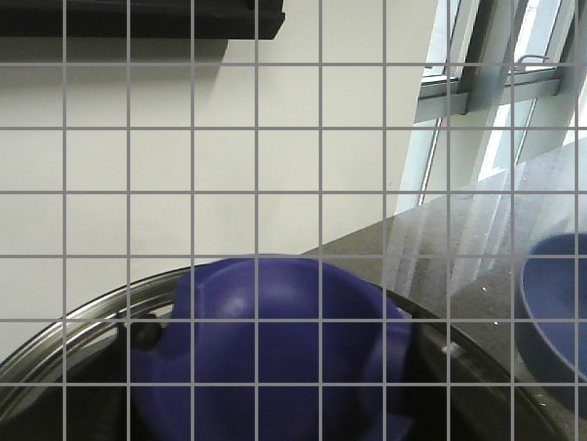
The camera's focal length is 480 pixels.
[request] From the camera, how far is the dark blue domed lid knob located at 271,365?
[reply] Around 4.1in
